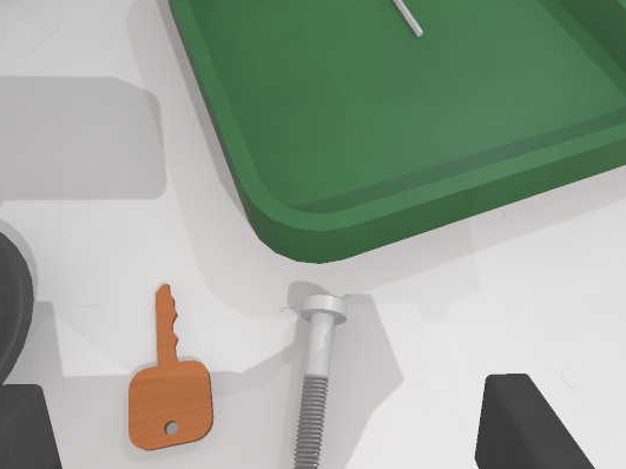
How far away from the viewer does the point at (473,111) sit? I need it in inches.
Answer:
Roughly 8.2 inches
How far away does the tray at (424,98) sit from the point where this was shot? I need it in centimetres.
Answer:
Roughly 21.1 centimetres
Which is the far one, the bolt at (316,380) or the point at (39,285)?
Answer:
The point at (39,285)
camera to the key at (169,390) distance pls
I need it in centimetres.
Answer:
Roughly 14.6 centimetres
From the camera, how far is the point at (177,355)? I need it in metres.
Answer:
Roughly 0.154 metres
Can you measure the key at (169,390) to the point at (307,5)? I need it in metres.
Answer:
Roughly 0.193 metres
